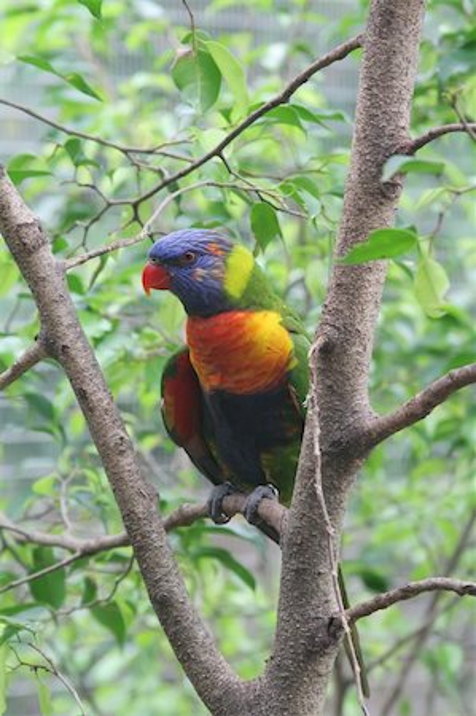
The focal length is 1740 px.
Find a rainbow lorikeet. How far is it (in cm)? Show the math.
Pixel: (234, 373)
Endpoints: (196, 229), (365, 691)
Apparent span = sqrt((365 - 196)^2 + (691 - 229)^2) = 492 px
Actual span: about 27.0 cm
Distance = focal length * actual span / apparent span = 1740 * 27.0 / 492 = 95.5 cm
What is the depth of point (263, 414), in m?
0.965
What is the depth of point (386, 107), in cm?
72.2
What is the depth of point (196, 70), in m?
0.838
